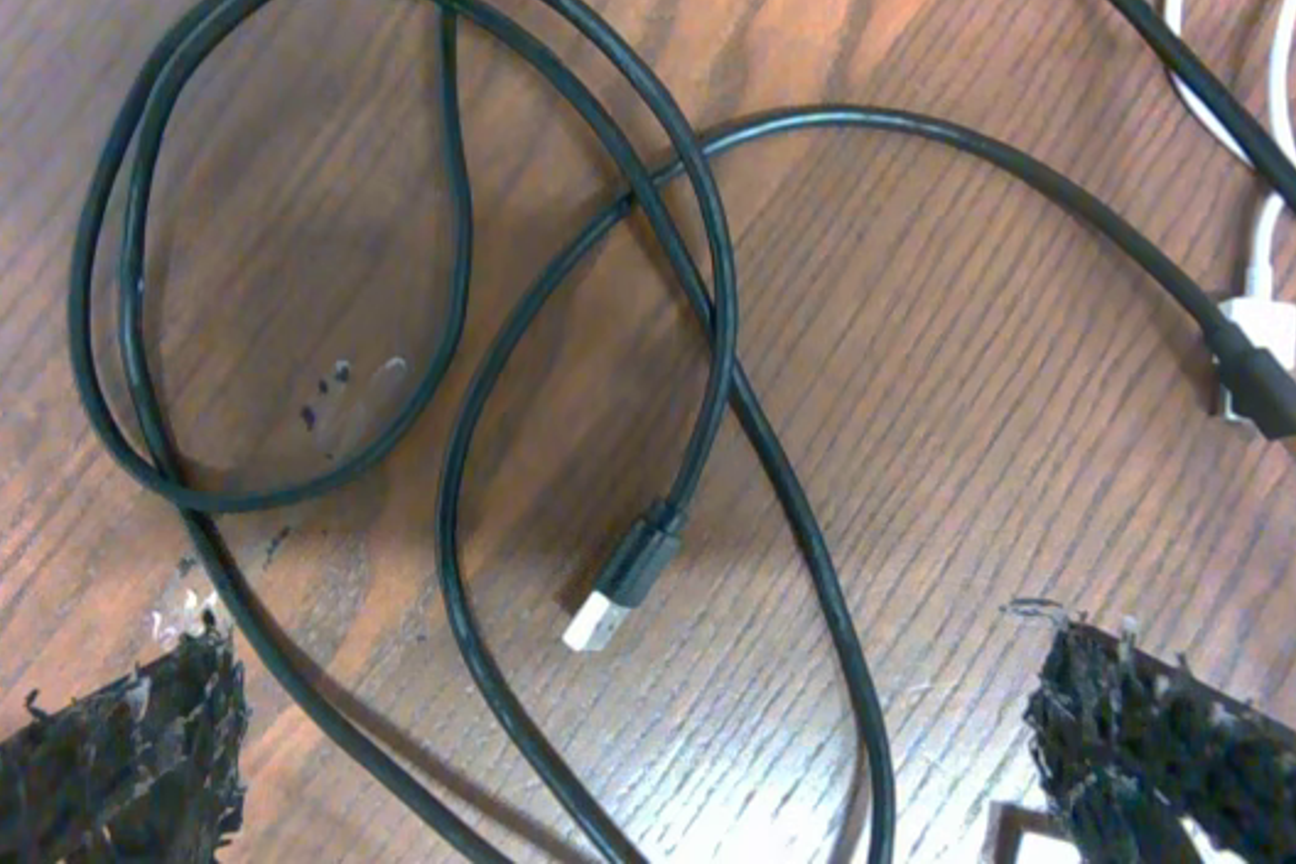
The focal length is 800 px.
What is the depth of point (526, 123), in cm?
18.5
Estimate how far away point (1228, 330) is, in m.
0.164
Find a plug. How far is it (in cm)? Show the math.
Position in the image: (649, 543)
Edge pixels: (577, 649), (674, 508)
Size in pixels = √((674 − 577)² + (649 − 508)²) = 171 px
Real size ≈ 3.4 cm
Distance from the camera = focal length × real size ÷ size in pixels = 800 × 3.4 ÷ 171 = 15.9 cm
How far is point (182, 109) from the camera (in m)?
0.190
